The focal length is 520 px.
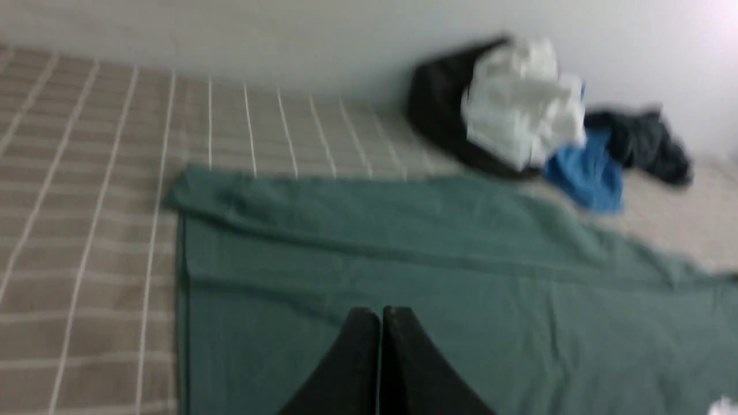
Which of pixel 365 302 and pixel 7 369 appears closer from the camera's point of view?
pixel 7 369

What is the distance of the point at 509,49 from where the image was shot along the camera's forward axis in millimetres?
787

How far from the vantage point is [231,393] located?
36.4 cm

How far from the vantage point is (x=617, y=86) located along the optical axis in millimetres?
926

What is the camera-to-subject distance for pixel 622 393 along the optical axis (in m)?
0.488

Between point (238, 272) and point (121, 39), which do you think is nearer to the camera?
point (238, 272)

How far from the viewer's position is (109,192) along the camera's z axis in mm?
509

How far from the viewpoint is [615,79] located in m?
0.916

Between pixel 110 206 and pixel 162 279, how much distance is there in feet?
0.366

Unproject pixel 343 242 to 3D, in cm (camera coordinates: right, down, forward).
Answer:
(-2.8, 3.0, 53.3)

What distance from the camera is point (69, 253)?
42.9 centimetres

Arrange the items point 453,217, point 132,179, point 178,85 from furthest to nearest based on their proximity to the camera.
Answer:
point 178,85
point 453,217
point 132,179

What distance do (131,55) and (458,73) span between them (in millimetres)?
467

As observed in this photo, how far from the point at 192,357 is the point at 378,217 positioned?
0.276 meters

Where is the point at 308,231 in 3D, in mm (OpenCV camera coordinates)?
(-65, 18, 529)

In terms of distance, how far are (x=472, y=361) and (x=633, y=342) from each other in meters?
0.223

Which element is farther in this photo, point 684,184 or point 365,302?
point 684,184

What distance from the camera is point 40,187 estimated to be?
0.486m

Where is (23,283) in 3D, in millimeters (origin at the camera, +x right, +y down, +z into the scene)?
(-261, 52, 392)

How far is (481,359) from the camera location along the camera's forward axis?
46.4 centimetres

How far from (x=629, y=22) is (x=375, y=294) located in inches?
26.96

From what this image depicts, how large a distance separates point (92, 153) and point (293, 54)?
314mm

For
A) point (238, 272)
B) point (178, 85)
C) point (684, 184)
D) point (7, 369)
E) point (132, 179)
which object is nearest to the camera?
point (7, 369)
